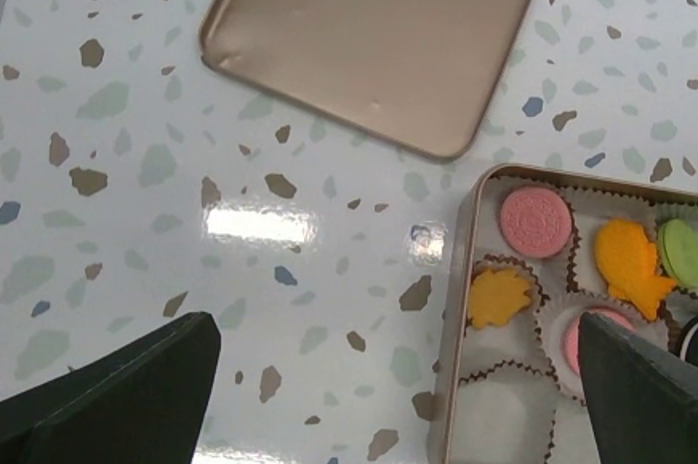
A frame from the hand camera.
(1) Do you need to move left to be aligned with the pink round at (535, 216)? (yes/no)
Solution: no
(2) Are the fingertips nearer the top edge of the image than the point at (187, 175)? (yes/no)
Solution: no
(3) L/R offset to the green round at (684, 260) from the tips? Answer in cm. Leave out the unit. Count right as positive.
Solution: +16.2
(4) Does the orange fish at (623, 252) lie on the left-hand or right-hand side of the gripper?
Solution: right
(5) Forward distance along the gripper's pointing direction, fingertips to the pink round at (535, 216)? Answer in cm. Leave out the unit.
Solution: 16.7
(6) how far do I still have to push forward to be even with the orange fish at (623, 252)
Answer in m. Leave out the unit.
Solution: 0.154
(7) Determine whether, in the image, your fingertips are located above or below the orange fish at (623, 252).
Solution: below
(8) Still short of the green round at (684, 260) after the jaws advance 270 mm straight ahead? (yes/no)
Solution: no
